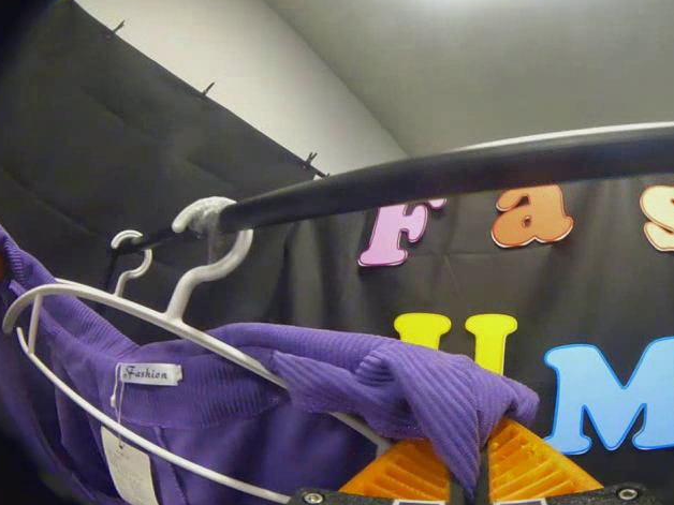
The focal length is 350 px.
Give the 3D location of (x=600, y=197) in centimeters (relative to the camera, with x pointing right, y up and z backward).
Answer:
(69.0, 17.4, -70.7)

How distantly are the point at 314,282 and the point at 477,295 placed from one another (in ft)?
1.862

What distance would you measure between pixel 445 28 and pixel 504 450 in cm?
235.3

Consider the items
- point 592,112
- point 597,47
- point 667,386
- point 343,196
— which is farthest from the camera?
point 592,112

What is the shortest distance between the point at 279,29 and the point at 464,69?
53.44 inches

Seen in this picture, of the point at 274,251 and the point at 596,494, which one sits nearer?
the point at 596,494

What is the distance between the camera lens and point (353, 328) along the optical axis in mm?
947

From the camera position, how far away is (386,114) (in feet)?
8.745

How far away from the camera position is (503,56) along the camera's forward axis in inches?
66.54

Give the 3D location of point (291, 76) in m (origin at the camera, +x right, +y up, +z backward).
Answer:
(-0.414, 1.282, -2.018)

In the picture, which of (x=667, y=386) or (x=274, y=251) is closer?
(x=667, y=386)

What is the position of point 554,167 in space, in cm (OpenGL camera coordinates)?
(6.1, 2.9, -8.2)

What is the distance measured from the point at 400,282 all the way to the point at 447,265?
0.467ft

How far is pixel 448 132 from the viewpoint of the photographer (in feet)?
8.569

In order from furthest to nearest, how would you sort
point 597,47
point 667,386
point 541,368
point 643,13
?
point 597,47 > point 643,13 > point 541,368 > point 667,386

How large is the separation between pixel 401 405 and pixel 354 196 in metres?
0.091

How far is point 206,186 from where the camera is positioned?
1.155 meters

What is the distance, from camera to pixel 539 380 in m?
0.560

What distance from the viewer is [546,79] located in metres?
1.711

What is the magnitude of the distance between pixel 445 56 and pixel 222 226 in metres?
2.345

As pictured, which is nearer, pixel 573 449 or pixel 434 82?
pixel 573 449

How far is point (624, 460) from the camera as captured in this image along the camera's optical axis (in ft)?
1.147

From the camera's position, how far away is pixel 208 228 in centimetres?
21.0
